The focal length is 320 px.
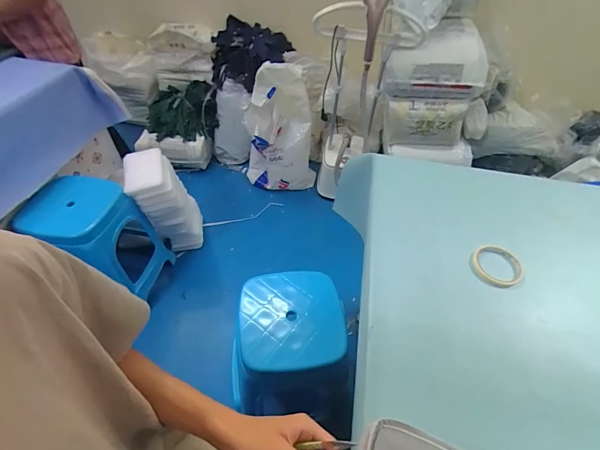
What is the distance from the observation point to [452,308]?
0.58m

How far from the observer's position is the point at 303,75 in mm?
1690

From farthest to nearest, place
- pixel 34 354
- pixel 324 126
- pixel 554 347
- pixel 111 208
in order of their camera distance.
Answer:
1. pixel 324 126
2. pixel 111 208
3. pixel 554 347
4. pixel 34 354

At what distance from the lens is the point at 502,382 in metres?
0.50

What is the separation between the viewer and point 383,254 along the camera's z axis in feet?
2.11

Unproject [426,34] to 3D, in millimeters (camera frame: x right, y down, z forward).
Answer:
(494, -742, 1263)

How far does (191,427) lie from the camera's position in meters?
0.39

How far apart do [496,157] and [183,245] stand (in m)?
1.61

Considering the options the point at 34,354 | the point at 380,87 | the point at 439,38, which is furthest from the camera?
the point at 380,87

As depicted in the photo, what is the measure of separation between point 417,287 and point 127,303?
18.95 inches

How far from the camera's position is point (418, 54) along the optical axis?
133.8 centimetres

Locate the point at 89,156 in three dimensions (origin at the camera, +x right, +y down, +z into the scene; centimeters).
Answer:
(-87.9, -28.8, 135.7)

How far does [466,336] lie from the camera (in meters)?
0.55

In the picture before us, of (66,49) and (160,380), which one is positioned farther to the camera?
(66,49)

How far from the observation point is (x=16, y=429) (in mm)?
220

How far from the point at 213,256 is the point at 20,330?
1.34 meters

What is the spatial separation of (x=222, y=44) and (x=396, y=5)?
3.142ft

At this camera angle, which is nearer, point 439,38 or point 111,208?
point 111,208

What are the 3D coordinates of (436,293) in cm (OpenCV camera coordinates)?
(25.1, 12.7, 59.8)

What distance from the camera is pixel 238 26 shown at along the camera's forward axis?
1723mm

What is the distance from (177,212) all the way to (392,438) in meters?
1.11

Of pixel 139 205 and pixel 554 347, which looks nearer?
pixel 554 347

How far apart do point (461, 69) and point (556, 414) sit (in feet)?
4.17
